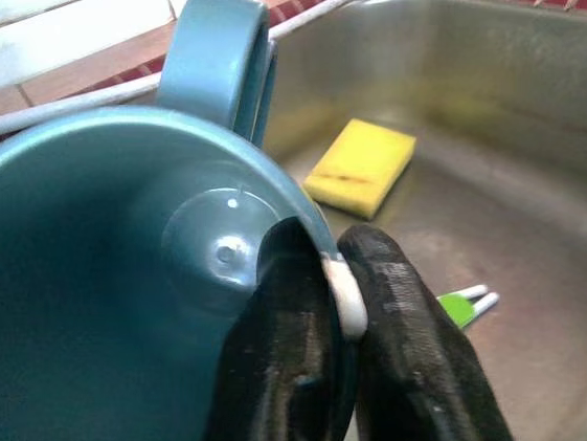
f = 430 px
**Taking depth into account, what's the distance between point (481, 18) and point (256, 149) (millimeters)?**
313 millimeters.

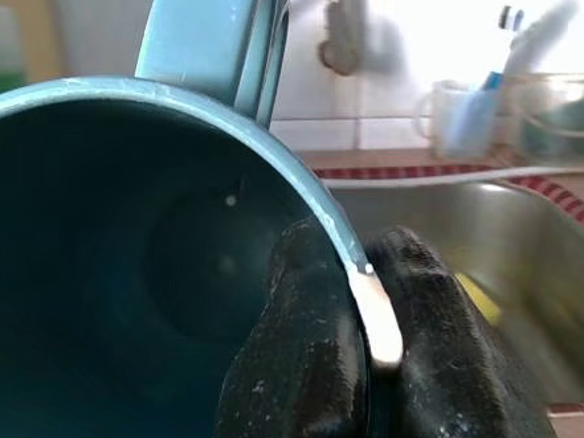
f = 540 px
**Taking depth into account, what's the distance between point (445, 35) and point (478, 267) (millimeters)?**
254 millimeters.

